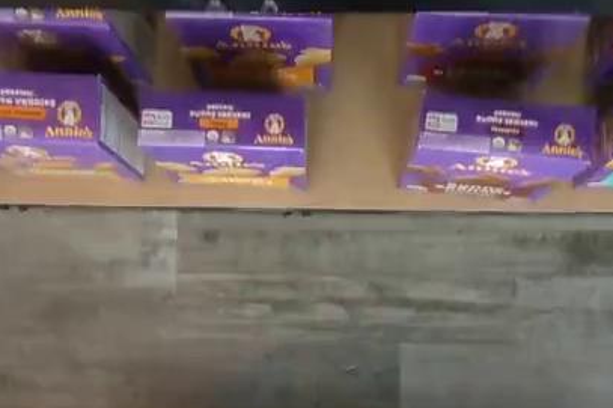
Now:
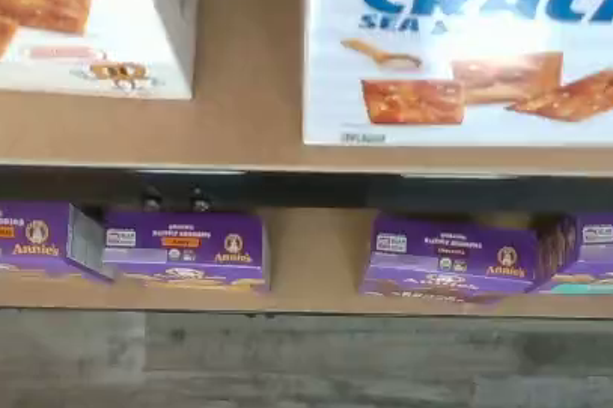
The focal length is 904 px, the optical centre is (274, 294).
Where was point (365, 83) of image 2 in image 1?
out of view
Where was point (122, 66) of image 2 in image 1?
out of view
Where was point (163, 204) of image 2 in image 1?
[228, 6]
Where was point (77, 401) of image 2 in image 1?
[109, 304]
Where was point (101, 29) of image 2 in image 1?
out of view
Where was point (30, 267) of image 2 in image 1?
[62, 153]
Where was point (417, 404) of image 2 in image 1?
[458, 306]
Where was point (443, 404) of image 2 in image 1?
[484, 306]
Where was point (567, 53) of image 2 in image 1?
out of view
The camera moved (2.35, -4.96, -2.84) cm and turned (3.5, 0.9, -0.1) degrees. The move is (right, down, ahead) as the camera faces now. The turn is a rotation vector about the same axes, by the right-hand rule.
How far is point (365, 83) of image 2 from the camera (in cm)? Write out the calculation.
Same point in image 1: out of view, so can't triangulate
Estimated depth ≈ 25.0 cm
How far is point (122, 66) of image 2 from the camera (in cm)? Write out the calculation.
Same point in image 1: out of view, so can't triangulate
Estimated depth ≈ 28.8 cm
